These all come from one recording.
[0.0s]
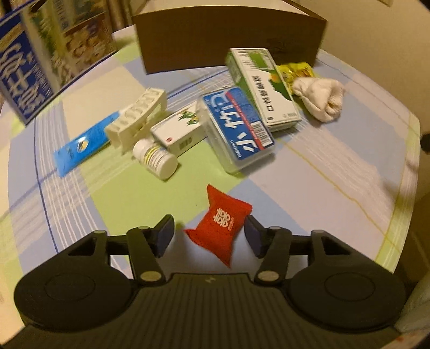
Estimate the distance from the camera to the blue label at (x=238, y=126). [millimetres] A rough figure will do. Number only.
193
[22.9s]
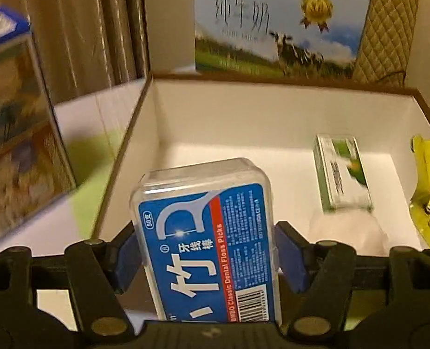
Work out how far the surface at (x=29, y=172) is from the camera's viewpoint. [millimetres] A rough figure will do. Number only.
346
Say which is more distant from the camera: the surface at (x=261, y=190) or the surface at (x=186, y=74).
surface at (x=186, y=74)
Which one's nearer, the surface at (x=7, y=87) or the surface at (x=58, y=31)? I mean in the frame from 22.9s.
surface at (x=7, y=87)
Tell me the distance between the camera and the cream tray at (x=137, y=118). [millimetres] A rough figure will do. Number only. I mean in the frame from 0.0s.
208
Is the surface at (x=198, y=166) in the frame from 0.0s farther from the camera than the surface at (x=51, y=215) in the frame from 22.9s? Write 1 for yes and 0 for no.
0
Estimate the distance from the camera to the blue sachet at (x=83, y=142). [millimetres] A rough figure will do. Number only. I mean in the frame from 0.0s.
235
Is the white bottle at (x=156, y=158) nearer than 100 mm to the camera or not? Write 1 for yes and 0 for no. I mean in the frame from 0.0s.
0
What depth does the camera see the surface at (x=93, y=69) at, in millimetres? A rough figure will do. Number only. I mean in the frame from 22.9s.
1406
